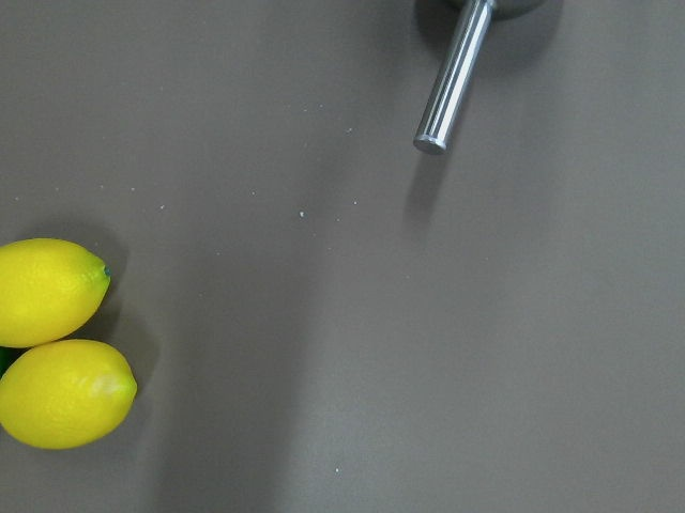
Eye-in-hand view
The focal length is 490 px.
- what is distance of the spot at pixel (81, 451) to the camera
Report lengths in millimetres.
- It's roughly 348 mm from the lens.
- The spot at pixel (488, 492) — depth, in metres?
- Approximately 0.331 m.
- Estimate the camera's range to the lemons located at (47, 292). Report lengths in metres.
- Approximately 0.296 m.
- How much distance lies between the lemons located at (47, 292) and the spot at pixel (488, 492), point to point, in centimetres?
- Approximately 30.8 cm.
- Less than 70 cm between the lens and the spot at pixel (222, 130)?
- Yes.
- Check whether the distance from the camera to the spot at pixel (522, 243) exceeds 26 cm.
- Yes.
